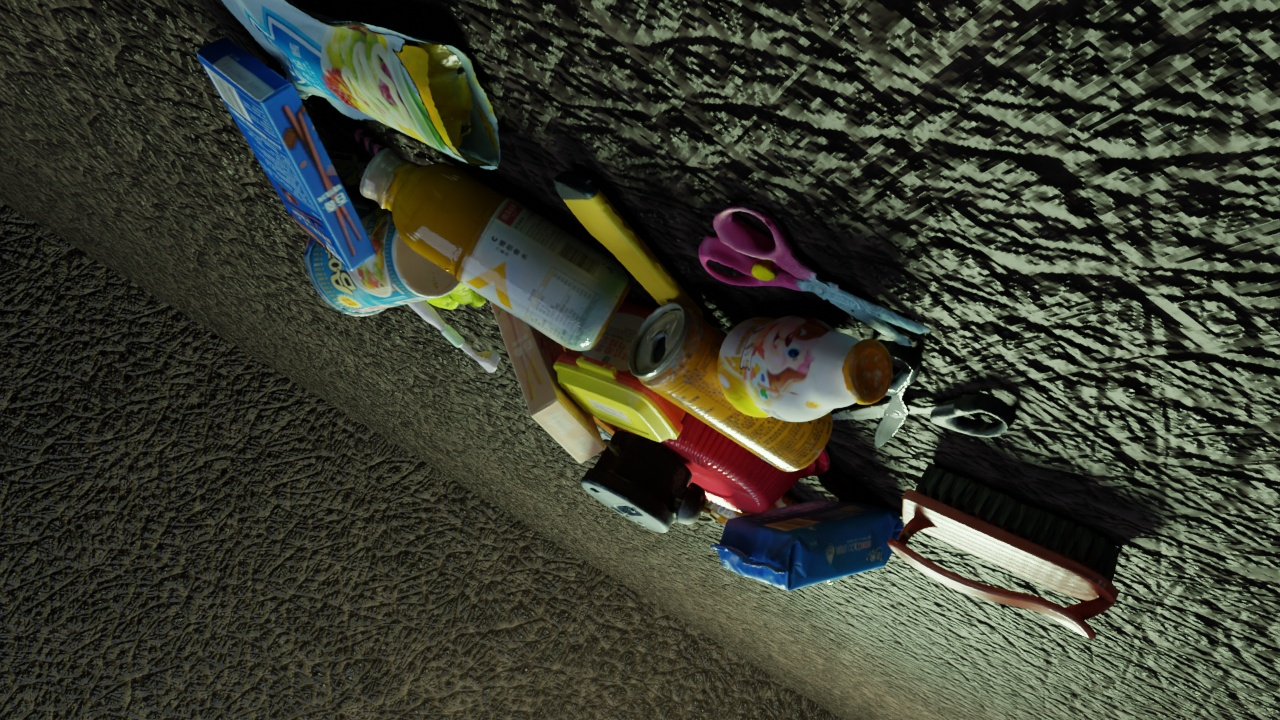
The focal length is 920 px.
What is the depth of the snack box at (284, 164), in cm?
64.4
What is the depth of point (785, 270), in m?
0.480
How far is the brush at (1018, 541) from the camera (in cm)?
63.0
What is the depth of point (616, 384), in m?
0.632
